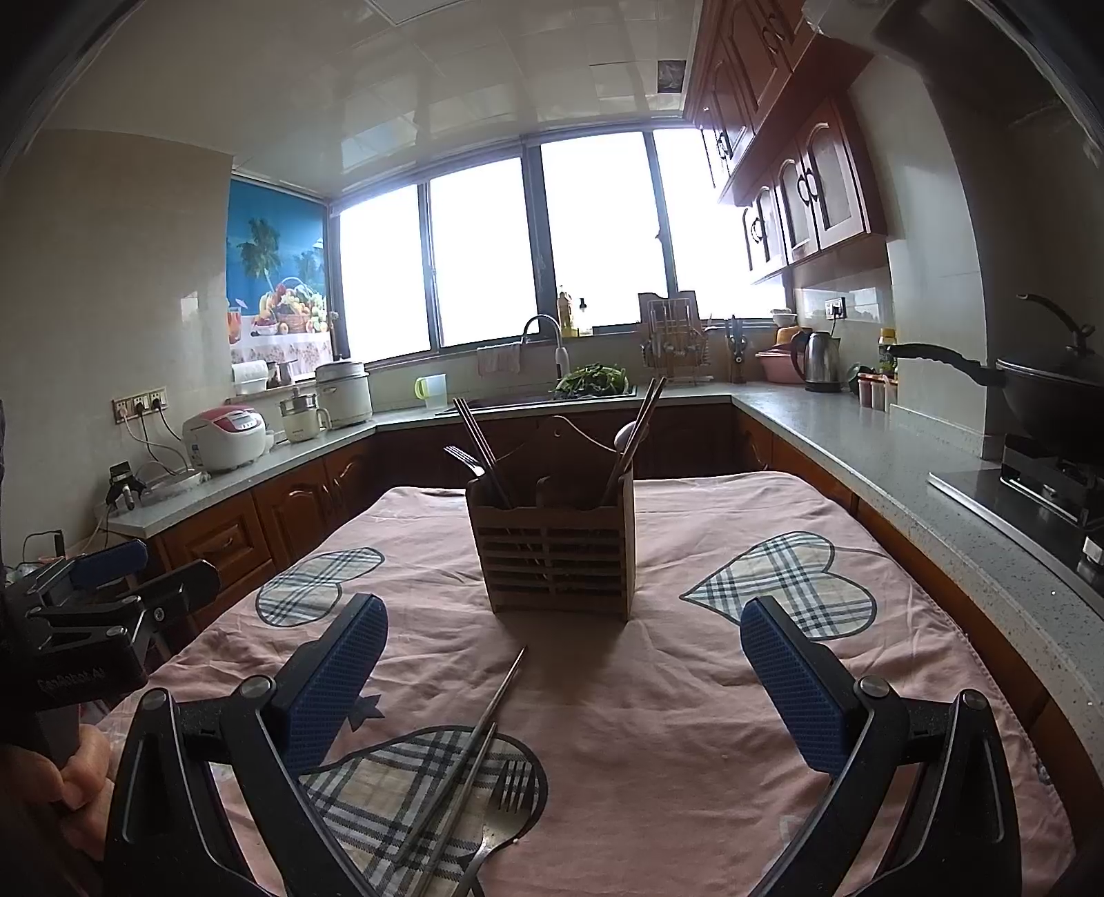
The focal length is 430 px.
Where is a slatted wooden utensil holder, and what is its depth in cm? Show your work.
Position in the image: (542, 559)
Edges: (549, 418), (552, 610)
Size in the image = √((552 - 549)² + (610 - 418)²) = 192 px
Real size ≈ 19.1 cm
Distance = focal length · real size / size in the image = 430 · 19.1 / 192 = 42.8 cm
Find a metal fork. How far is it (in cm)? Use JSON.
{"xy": [515, 786], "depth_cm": 21.7}
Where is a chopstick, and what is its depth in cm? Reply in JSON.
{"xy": [477, 733], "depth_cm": 26.1}
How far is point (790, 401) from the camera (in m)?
1.172
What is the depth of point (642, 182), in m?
1.900
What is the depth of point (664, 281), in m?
2.039
